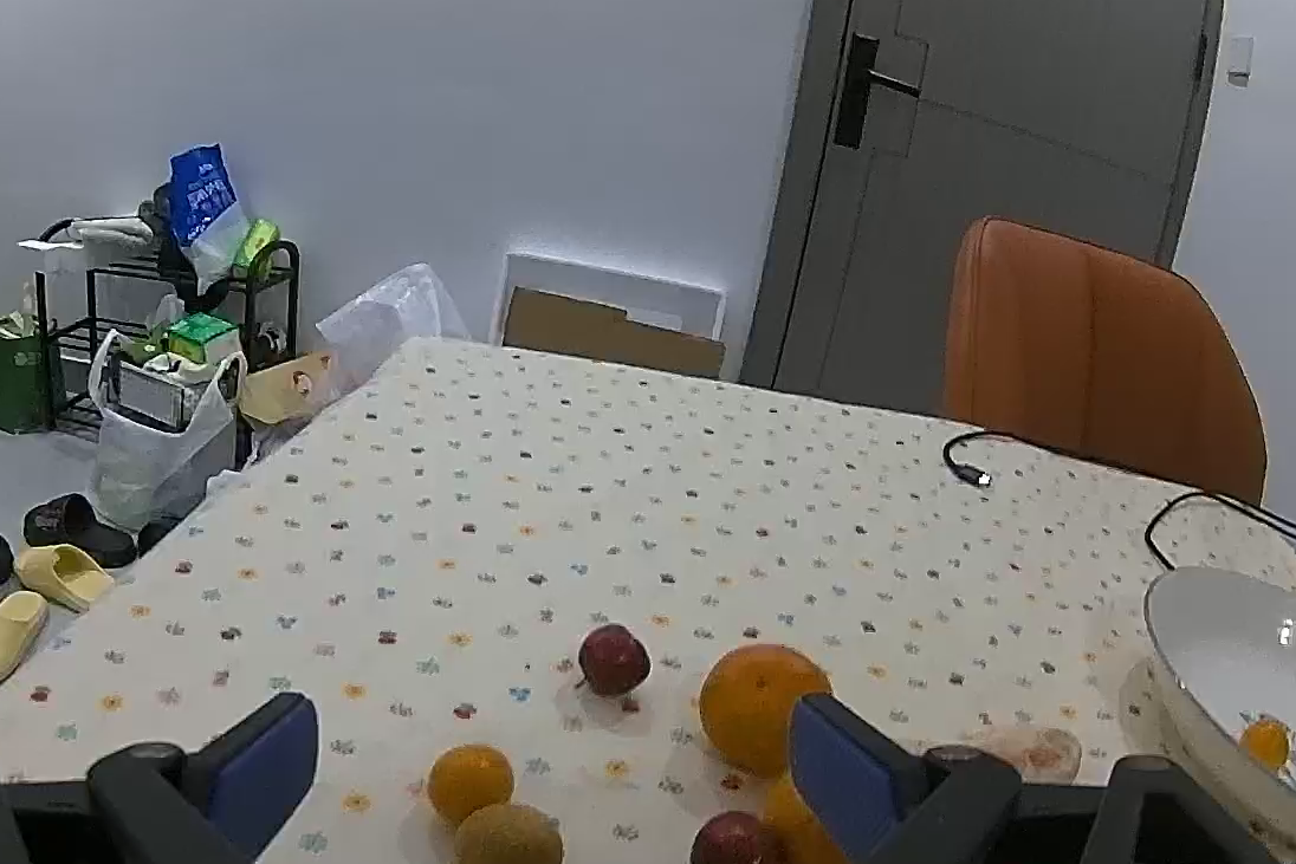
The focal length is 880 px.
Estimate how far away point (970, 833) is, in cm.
7.8
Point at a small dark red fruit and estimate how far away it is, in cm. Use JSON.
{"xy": [734, 852], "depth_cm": 21.6}
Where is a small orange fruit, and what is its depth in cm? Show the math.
Pixel: (747, 697)
Endpoints: (725, 758), (788, 648)
Span in the image = √((788 − 725)² + (758 − 648)²) = 127 px
Real span ≈ 4.0 cm
Depth = focal length × real span / span in the image = 880 × 4.0 / 127 = 27.7 cm
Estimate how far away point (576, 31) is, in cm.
156.4
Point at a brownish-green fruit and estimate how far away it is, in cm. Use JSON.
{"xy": [505, 842], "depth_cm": 21.0}
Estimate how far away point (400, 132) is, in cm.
170.6
